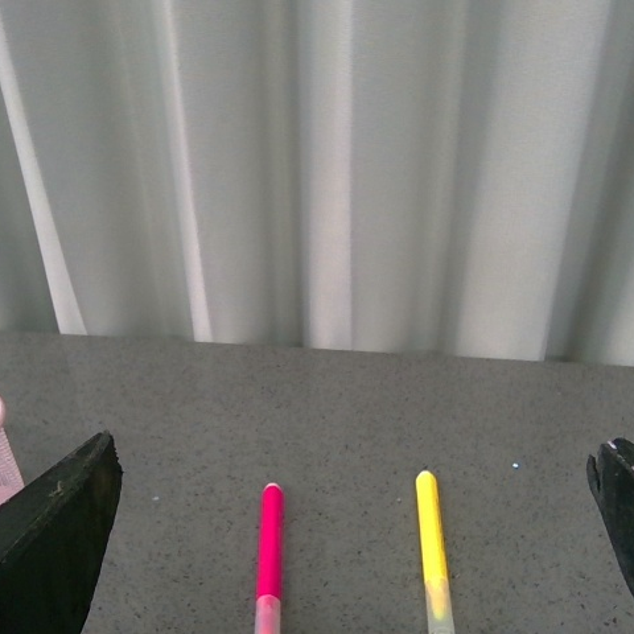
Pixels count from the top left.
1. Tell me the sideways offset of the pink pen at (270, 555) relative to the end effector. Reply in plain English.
The left-right offset of the pink pen at (270, 555) with respect to the end effector is 3.0cm left.
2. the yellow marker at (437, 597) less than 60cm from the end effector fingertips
Yes
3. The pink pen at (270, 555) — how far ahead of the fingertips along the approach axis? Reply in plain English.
Along where the gripper points, the separation between its tips and the pink pen at (270, 555) is 18.3cm.
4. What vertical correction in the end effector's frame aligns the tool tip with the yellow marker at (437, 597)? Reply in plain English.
In the gripper frame, the vertical correction needed to align with the yellow marker at (437, 597) is 25.4cm down.
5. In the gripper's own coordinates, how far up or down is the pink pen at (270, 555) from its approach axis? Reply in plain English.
The up/down move of the end effector in its own frame that lines it up with the pink pen at (270, 555) is 25.4cm down.
